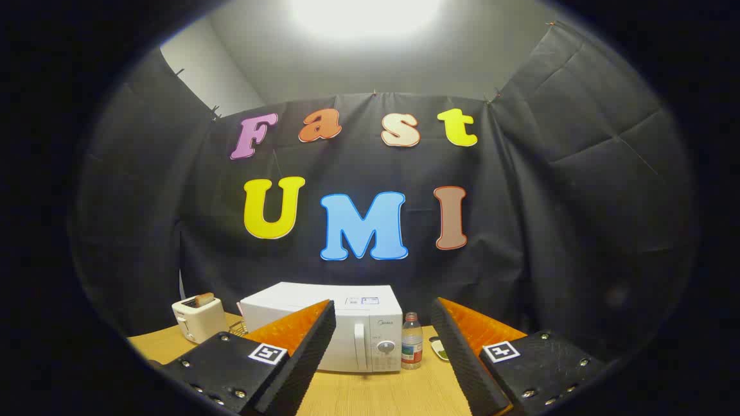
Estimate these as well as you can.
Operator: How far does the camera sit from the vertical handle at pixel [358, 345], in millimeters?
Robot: 355
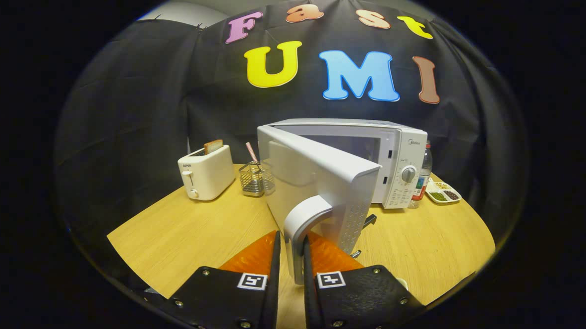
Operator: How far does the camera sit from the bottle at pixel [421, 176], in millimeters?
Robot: 319
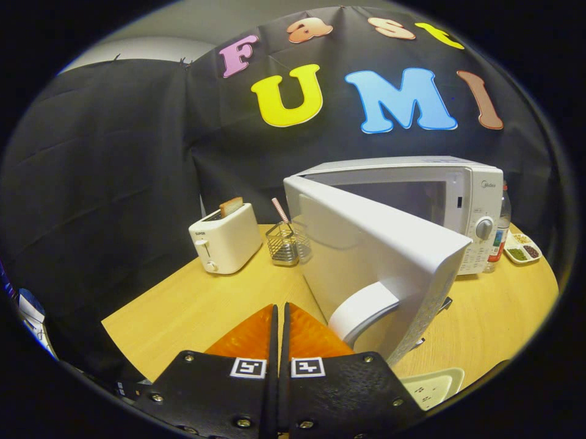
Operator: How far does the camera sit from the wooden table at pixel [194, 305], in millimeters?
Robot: 378
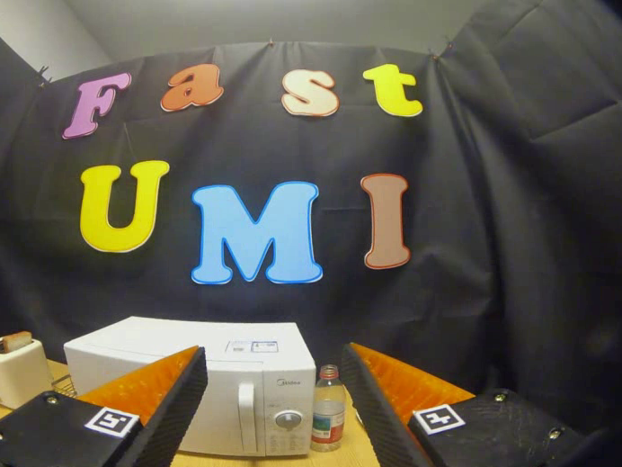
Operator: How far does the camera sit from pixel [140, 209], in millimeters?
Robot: 718
